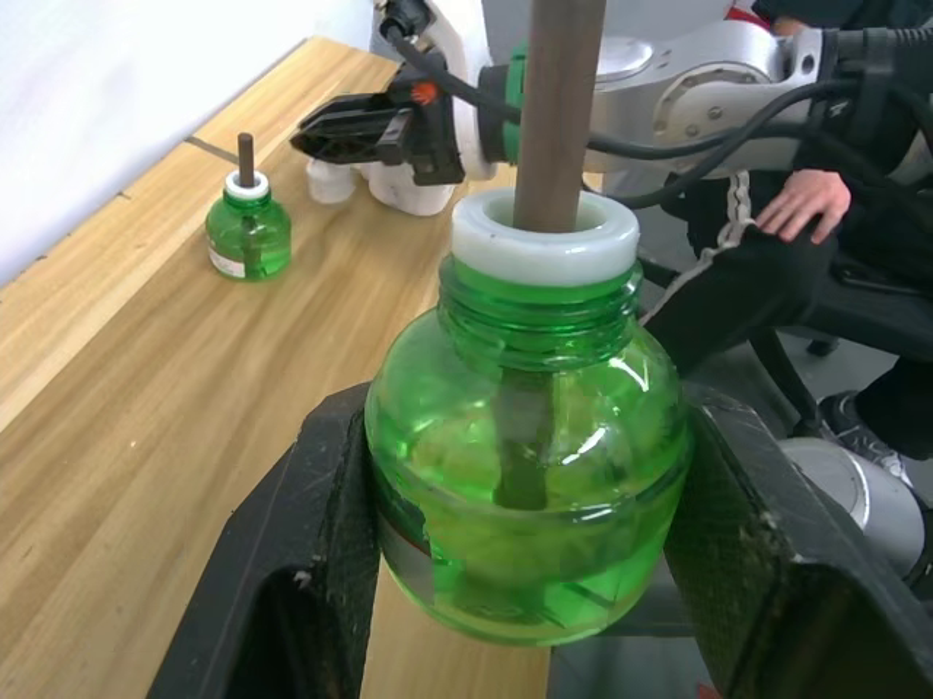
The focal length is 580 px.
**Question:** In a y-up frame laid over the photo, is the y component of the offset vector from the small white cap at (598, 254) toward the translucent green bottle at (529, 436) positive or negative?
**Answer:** negative

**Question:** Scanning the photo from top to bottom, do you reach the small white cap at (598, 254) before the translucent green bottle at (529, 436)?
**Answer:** yes

